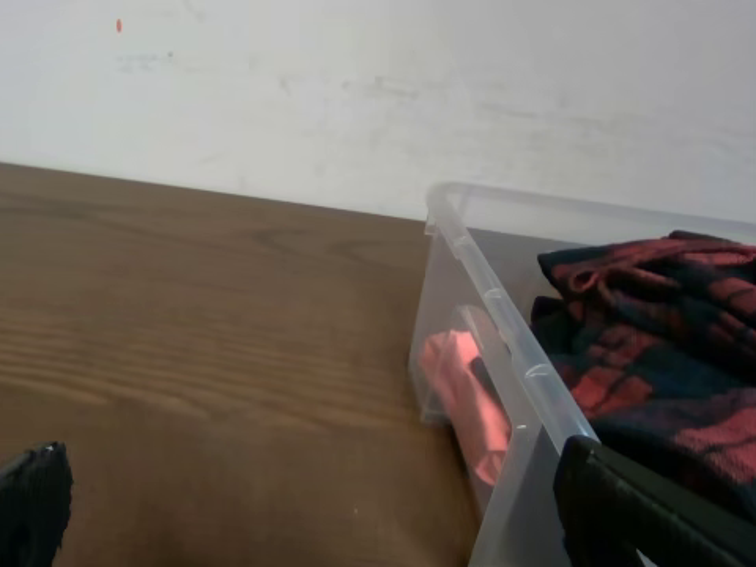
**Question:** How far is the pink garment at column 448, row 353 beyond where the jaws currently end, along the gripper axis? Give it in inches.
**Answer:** 7.4in

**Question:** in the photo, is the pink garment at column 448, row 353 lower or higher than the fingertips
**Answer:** higher

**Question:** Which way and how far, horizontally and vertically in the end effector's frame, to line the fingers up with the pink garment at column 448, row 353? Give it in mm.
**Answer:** right by 87mm and down by 100mm

